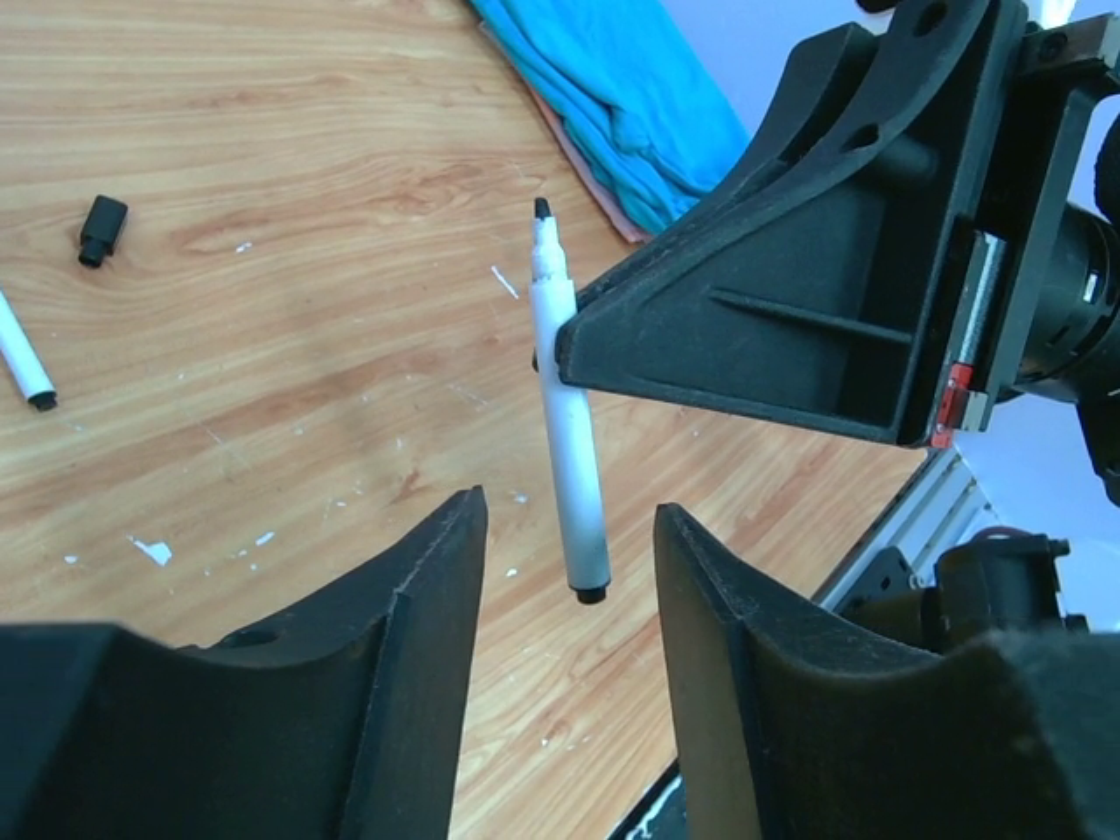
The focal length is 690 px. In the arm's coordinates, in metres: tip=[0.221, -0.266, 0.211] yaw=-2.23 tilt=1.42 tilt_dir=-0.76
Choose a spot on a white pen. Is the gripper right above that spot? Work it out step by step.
White pen: at (578, 489)
Going straight down, the gripper lands at: (567, 511)
Offset right in the picture ≈ -0.003 m
Offset up in the picture ≈ 0.002 m
Picture right, in the arm's axes = (cos(yaw), sin(yaw)) = (cos(-2.23), sin(-2.23)) = (-0.612, -0.790)
Picture up, in the arm's axes = (-sin(yaw), cos(yaw)) = (0.790, -0.612)
Move = offset right × picture right + offset up × picture up = -0.003 × (-0.612, -0.790) + 0.002 × (0.790, -0.612) = (0.003, 0.001) m
New position = tip + move = (0.221, -0.266) + (0.003, 0.001) = (0.224, -0.265) m
Length of the move = √(0.003² + 0.001²) = 0.003 m
Lined up (within 0.02 m)? 0.003 < 0.02, so yes
